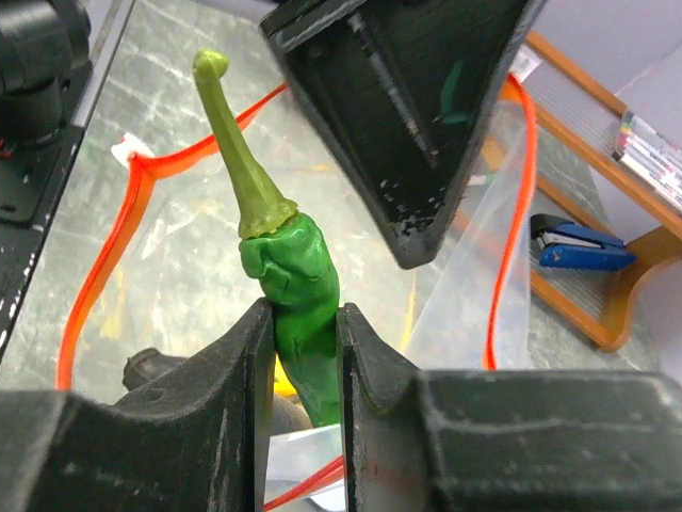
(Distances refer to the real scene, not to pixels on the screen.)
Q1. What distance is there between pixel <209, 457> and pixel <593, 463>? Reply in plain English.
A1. The distance from pixel <209, 457> to pixel <593, 463> is 5.1 cm.

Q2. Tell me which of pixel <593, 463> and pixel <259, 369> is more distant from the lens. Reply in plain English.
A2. Out of pixel <593, 463> and pixel <259, 369>, the one further from the camera is pixel <259, 369>.

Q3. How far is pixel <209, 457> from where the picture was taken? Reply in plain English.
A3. Along the camera's viewing axis, pixel <209, 457> is 6.5 cm out.

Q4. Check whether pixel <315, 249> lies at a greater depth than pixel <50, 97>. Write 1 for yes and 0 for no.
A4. 0

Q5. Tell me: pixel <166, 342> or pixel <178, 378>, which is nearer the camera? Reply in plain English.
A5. Comparing how far pixel <166, 342> and pixel <178, 378> are from the camera, the nearer is pixel <178, 378>.

